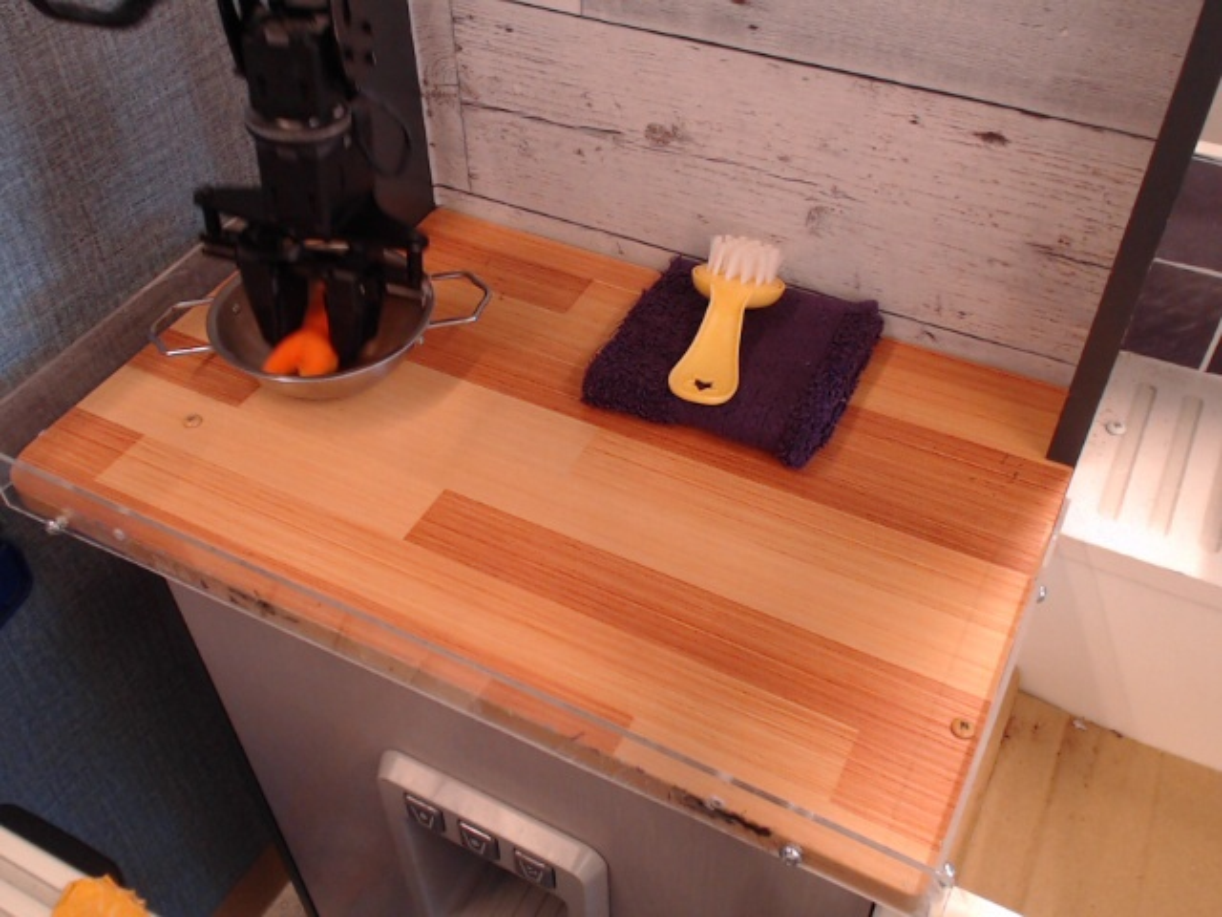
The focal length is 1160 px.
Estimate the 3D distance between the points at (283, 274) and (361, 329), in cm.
4.3
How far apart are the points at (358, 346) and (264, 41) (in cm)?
13.2
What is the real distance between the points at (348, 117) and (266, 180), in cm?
4.2
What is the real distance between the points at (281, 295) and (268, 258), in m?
0.02
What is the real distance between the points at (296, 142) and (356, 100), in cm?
4.1
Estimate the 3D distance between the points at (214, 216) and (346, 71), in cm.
10.1
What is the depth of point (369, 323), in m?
0.52
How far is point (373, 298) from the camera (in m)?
0.49
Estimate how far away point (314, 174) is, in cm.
44.6
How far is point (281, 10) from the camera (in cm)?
42.9
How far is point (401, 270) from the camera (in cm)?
48.3
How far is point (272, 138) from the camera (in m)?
0.43
